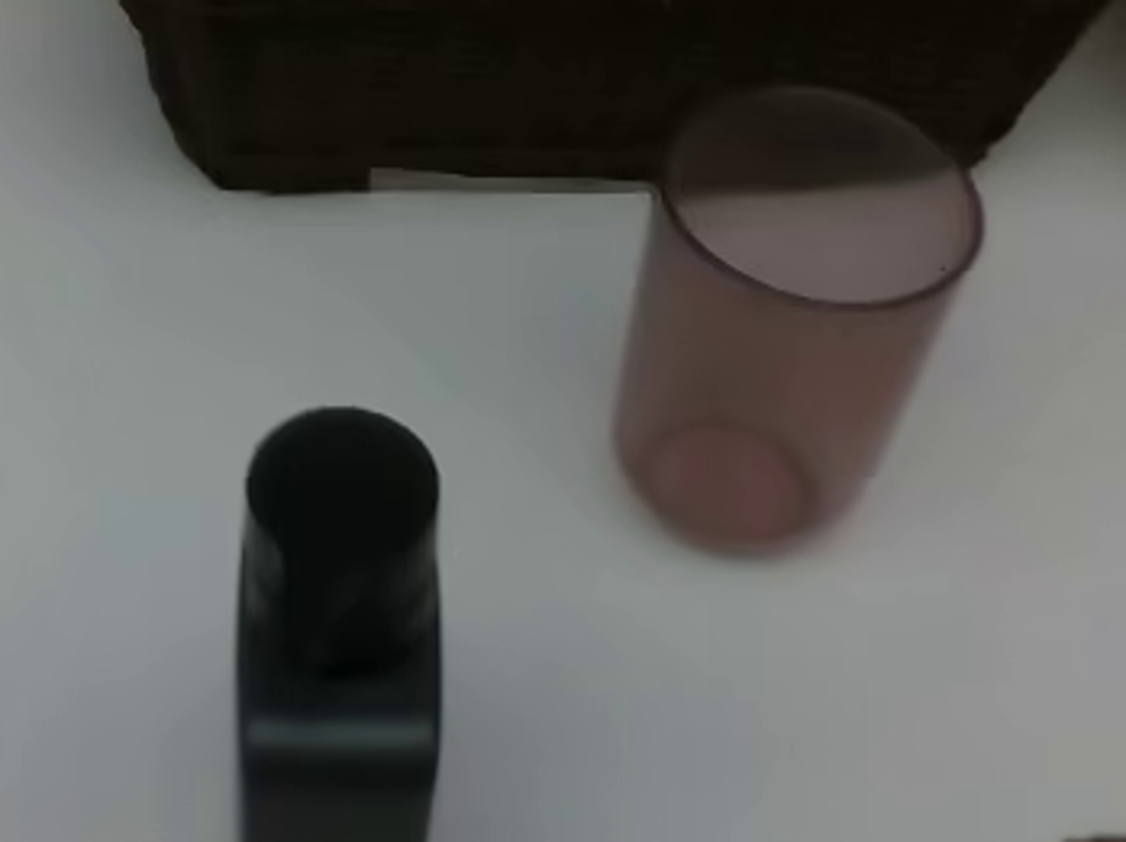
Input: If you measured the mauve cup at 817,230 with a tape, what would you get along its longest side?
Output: 11.0 centimeters
